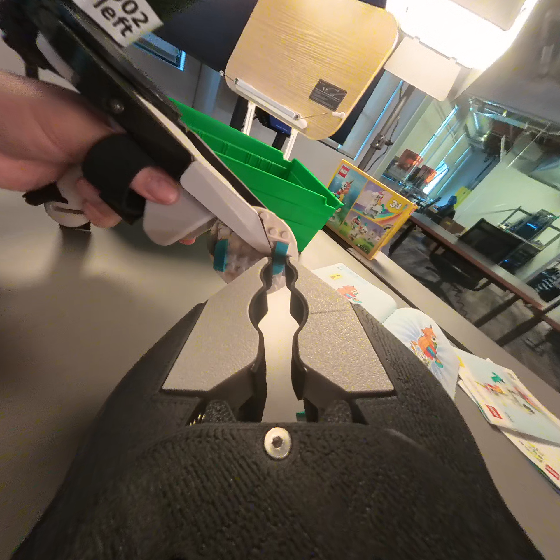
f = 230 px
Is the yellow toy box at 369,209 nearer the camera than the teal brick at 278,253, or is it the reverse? teal brick
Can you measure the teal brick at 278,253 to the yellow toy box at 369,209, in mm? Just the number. 448
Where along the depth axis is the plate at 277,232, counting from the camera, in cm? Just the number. 15
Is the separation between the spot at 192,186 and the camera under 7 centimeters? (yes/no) No
